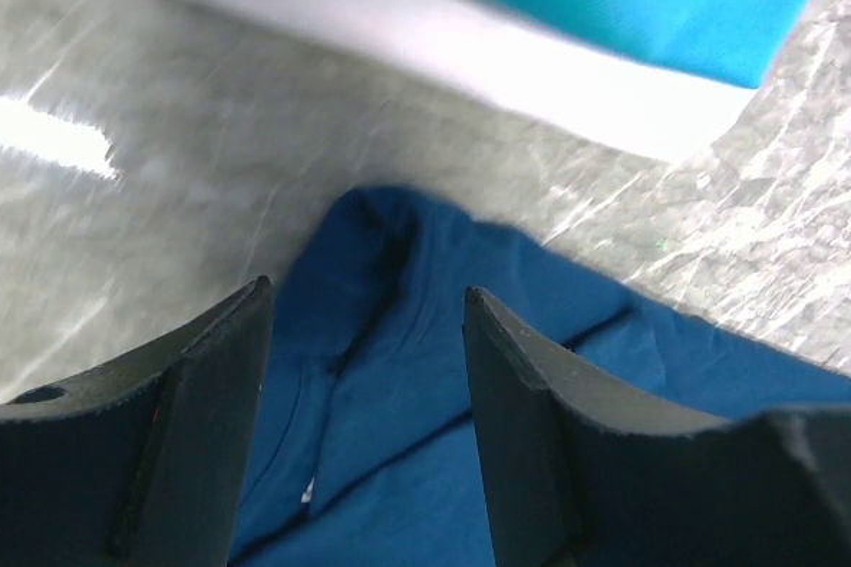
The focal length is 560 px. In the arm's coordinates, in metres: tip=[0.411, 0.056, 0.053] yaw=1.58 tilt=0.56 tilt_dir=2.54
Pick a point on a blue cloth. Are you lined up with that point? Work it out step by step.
Blue cloth: at (365, 419)
Spot straight below the gripper: (343, 256)
Error right in the picture ≈ 0.008 m
Error up in the picture ≈ -0.075 m
Picture right, in the arm's axes = (cos(yaw), sin(yaw)) = (cos(1.58), sin(1.58)) = (-0.009, 1.000)
Picture up, in the arm's axes = (-sin(yaw), cos(yaw)) = (-1.000, -0.009)
Move = error right × picture right + error up × picture up = 0.008 × (-0.009, 1.000) + (-0.075) × (-1.000, -0.009) = (0.075, 0.009) m
Target = tip + move = (0.411, 0.056) + (0.075, 0.009) = (0.486, 0.065) m
Distance to move = √(0.075² + 0.009²) = 0.076 m
Lined up (within 0.02 m)? 0.076 ≥ 0.02, so no
